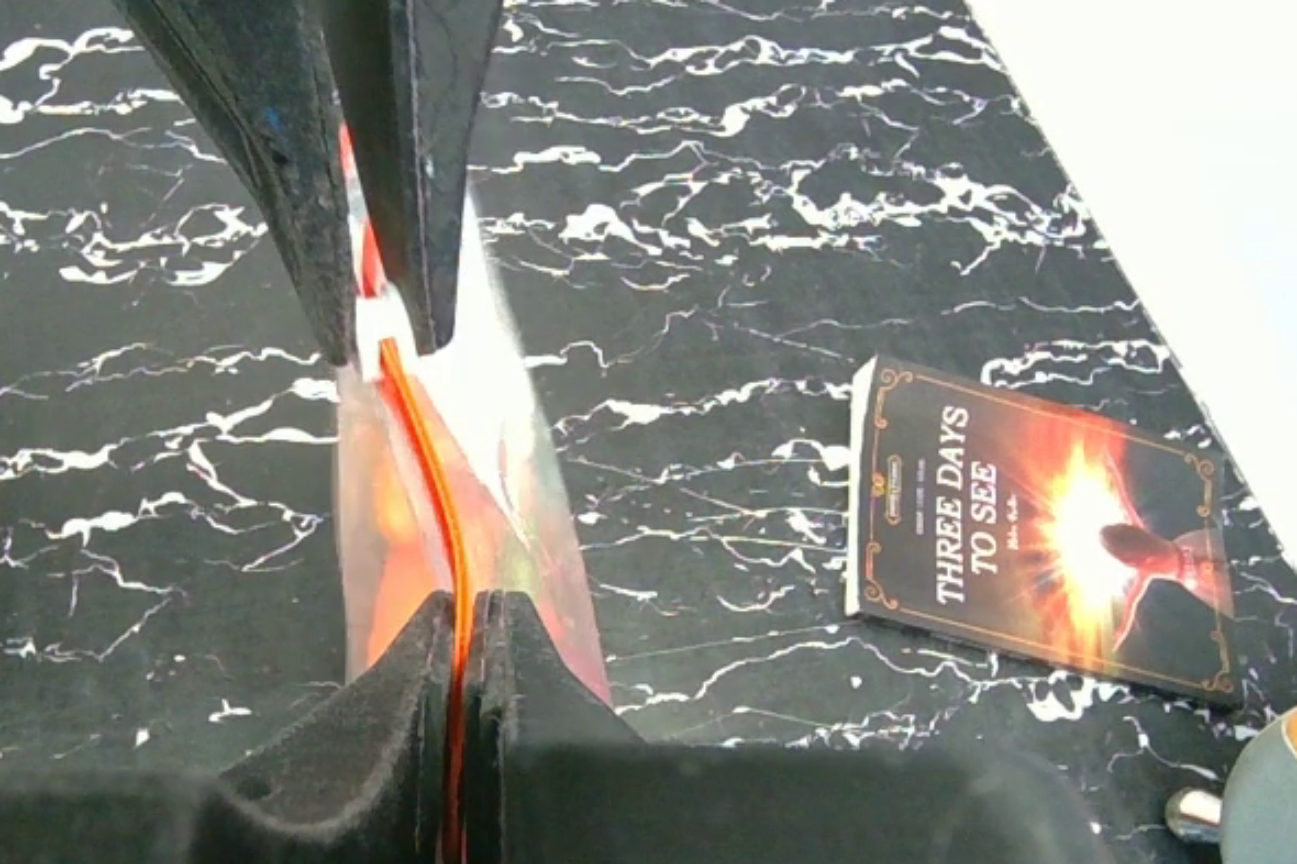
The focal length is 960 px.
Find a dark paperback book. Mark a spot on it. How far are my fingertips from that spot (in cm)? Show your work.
Where the fingertips would meet: at (469, 608), depth ≈ 14.9 cm
Dark paperback book: at (1036, 515), depth ≈ 49.2 cm
Ahead = object depth − fingertip depth = 49.2 − 14.9 = 34.3 cm
Right of the fingertips ≈ 27.5 cm
Down from the fingertips ≈ -0.8 cm
Distance = √(ahead² + right² + down²) = √(34.3² + 27.5² + (-0.8)²) = 44.0 cm
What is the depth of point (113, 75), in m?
0.530
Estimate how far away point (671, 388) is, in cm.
50.1
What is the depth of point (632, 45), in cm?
61.9
